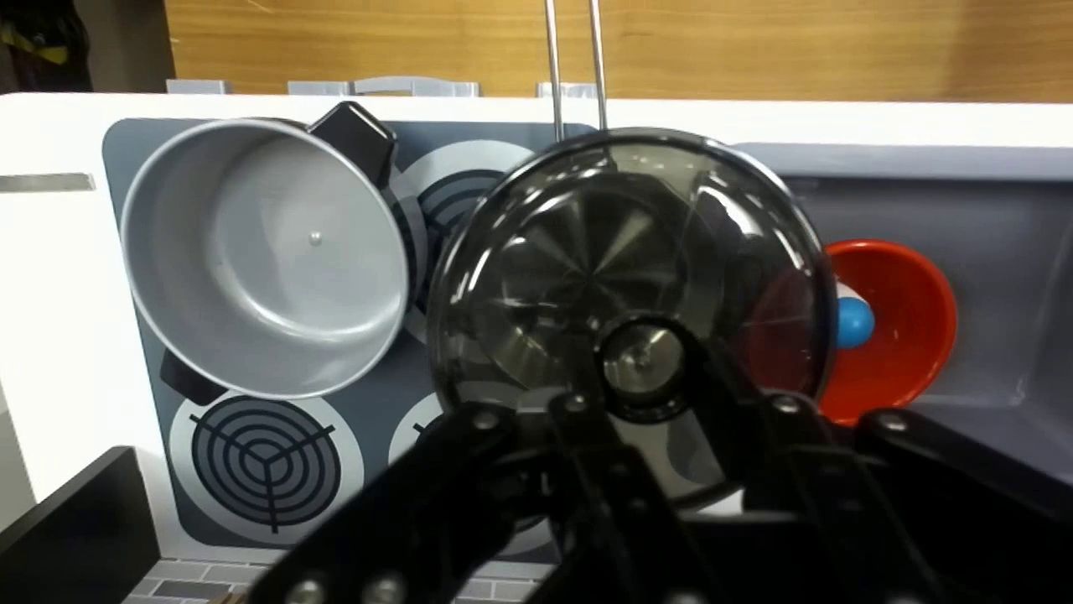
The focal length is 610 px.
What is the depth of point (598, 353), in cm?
15.9
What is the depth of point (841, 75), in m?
0.733
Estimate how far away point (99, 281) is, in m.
0.333
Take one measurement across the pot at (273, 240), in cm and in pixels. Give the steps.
Actual size ≈ 13.0 cm
Edges: (129, 279), (425, 235)
Apparent size = √((425 - 129)² + (279 - 235)²) = 299 px
